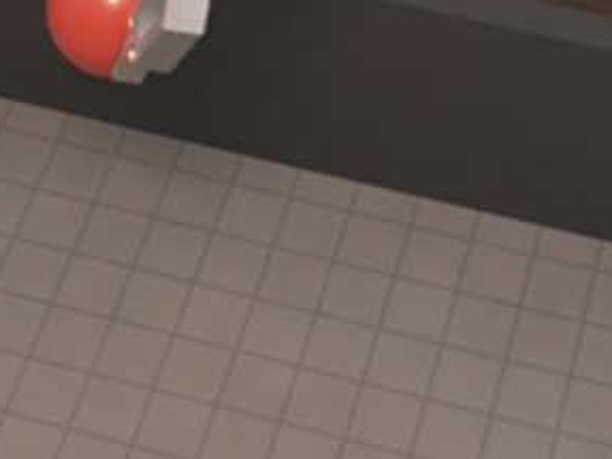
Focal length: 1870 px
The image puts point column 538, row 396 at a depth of 96.3 cm.
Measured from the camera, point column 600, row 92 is 92.1 cm away.
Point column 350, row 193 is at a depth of 103.4 cm.
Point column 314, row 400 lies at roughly 96.0 cm from the camera.
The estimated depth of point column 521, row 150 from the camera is 97.5 cm.
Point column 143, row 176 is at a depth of 103.9 cm.
